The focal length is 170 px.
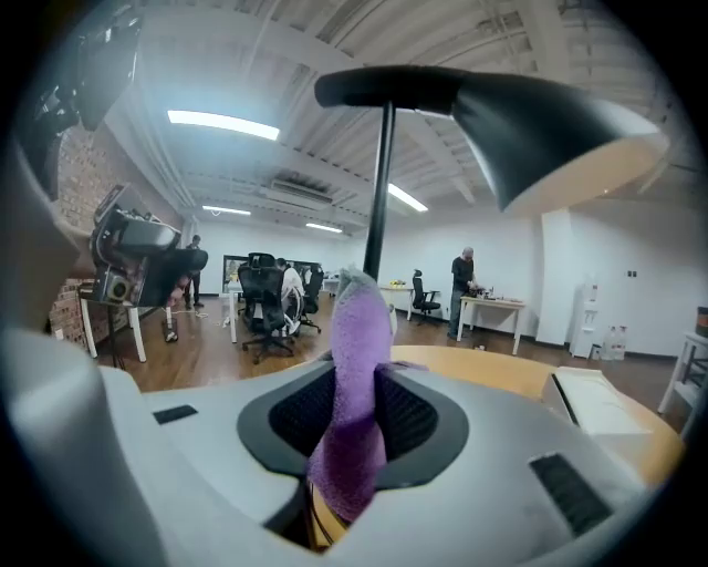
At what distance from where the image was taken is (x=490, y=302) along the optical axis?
1956 millimetres

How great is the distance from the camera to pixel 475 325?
2744 millimetres

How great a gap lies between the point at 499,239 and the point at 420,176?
1836mm

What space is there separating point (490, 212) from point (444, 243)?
44.32 inches

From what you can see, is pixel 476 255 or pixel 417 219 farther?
pixel 417 219

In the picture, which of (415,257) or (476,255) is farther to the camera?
(415,257)

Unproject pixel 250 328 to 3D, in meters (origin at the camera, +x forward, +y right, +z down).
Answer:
(1.520, -1.097, 0.517)

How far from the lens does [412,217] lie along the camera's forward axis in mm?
3897

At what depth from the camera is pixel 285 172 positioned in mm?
2752

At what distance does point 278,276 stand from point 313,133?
2029 millimetres

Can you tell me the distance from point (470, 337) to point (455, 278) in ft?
3.371

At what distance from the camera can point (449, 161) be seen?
1.917 m

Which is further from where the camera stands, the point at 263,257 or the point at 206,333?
the point at 206,333

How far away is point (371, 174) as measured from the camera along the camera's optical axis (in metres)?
2.783

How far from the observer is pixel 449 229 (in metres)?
3.177

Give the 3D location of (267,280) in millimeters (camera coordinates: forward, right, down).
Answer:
(1526, -879, 21)

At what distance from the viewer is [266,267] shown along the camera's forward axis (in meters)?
1.496
